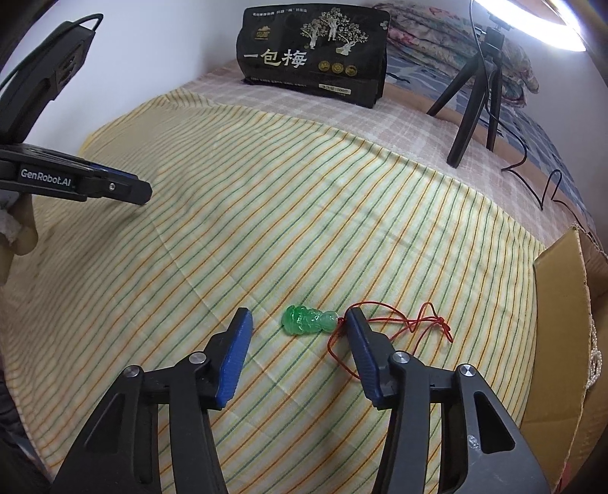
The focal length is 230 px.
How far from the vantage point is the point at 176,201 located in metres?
0.167

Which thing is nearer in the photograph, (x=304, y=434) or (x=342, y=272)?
(x=304, y=434)

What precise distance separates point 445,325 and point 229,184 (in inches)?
7.27

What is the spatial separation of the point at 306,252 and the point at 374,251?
0.044m

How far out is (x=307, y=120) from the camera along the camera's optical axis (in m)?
0.225

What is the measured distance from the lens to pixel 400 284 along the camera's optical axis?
0.436 feet

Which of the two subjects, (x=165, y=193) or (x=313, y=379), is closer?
(x=313, y=379)

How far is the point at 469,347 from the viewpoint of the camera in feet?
0.359

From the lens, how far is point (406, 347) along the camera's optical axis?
0.113m

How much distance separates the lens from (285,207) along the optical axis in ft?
0.538

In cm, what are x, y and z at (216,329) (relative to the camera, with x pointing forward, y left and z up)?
(12.0, 4.6, -4.2)

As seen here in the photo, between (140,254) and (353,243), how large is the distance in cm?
15.2

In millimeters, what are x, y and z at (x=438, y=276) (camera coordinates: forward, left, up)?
(135, -93, -16)

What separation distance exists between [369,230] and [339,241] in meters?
0.024

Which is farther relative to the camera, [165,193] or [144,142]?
[144,142]

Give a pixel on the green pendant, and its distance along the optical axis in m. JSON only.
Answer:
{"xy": [309, 320], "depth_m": 0.120}

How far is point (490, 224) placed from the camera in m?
0.159

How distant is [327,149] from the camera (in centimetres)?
20.1
